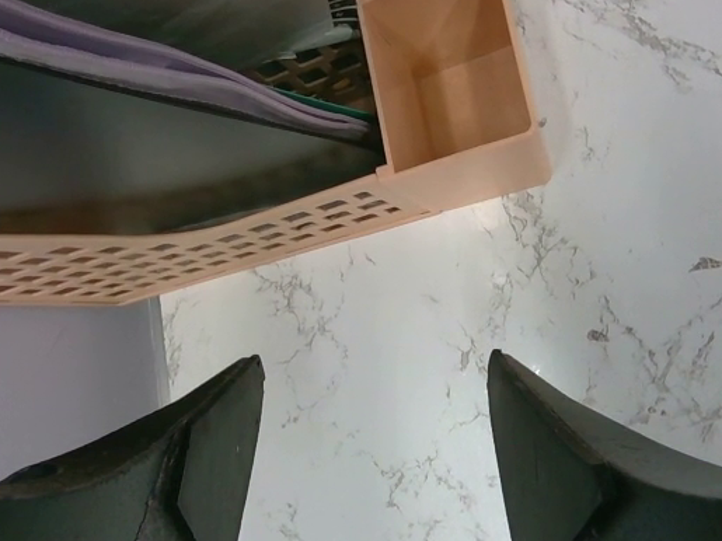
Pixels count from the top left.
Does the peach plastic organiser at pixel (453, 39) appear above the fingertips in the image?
yes
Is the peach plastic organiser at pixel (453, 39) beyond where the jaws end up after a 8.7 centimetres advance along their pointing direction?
yes
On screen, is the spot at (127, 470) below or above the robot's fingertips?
below
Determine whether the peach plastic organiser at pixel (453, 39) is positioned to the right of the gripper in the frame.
yes
